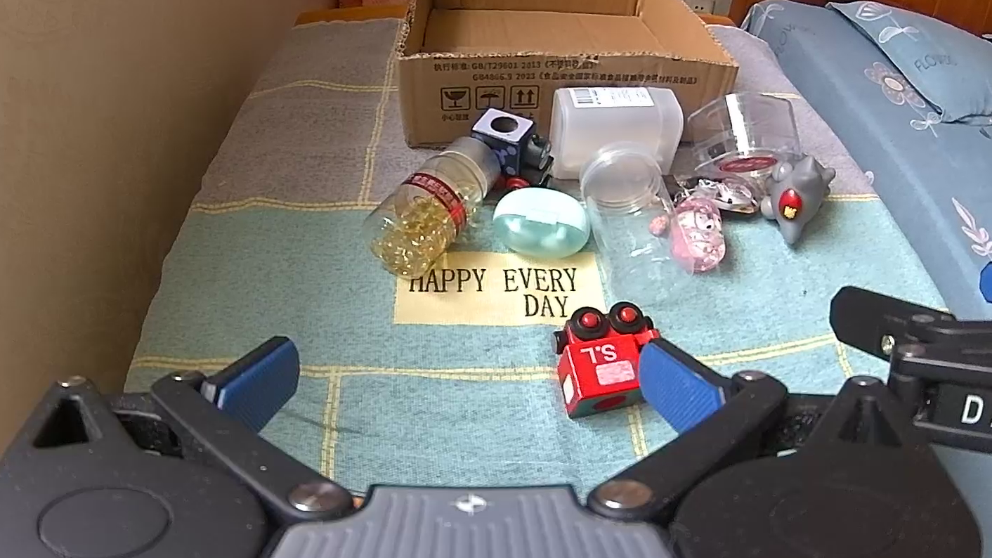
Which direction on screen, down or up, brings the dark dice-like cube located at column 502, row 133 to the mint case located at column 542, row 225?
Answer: Down.
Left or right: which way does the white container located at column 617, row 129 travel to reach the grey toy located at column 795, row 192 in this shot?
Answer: Right.
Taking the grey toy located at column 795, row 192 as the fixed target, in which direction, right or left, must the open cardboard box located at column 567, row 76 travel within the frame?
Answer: Right.
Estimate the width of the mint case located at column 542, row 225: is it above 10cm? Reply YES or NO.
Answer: NO.
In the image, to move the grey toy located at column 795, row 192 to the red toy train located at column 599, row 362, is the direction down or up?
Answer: Down.
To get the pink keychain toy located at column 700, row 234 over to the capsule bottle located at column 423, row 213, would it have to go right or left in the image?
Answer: Left.
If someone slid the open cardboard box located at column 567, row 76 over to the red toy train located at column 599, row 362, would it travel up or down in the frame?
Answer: Down.
